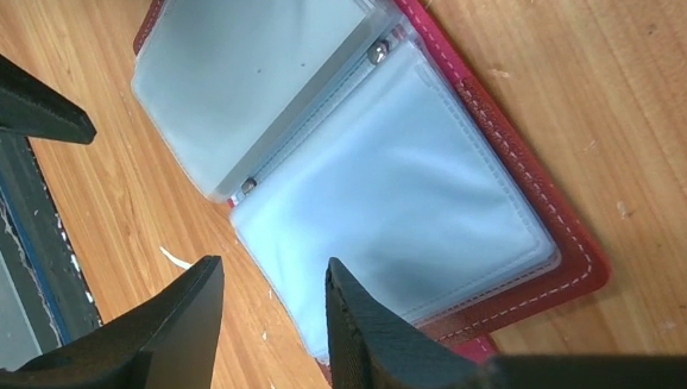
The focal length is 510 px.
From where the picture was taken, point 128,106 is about 226 mm away.
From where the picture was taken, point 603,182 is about 121 mm away.
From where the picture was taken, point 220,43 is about 161 mm away.
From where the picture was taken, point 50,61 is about 259 mm away.
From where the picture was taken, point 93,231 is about 277 mm away.
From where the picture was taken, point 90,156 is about 259 mm away.
